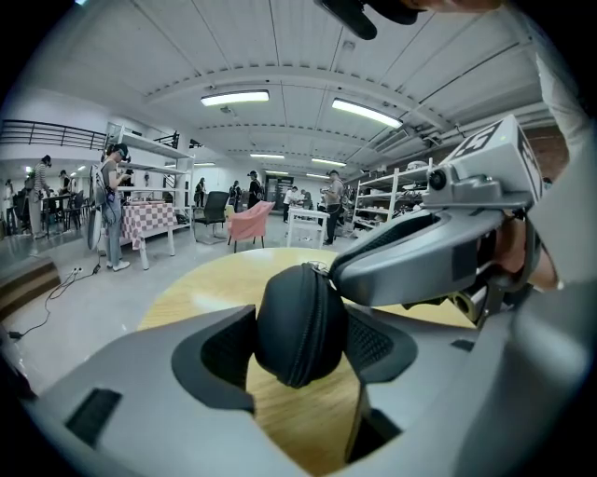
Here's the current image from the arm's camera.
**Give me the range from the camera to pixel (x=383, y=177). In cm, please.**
~300.7 centimeters

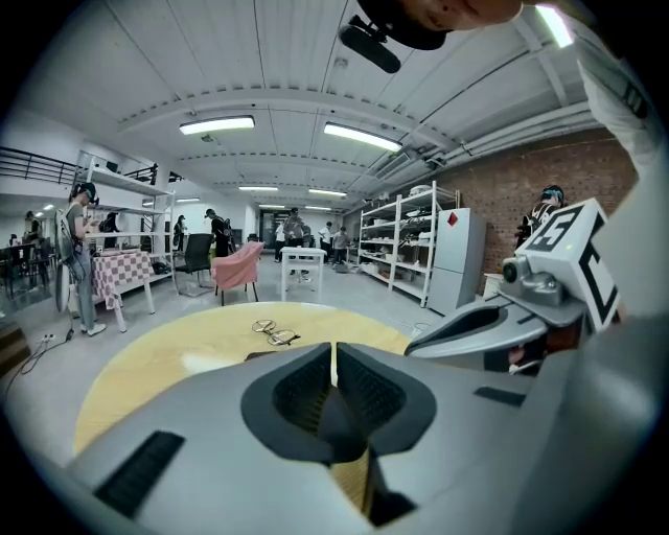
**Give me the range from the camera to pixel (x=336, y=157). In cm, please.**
~320.7 centimeters

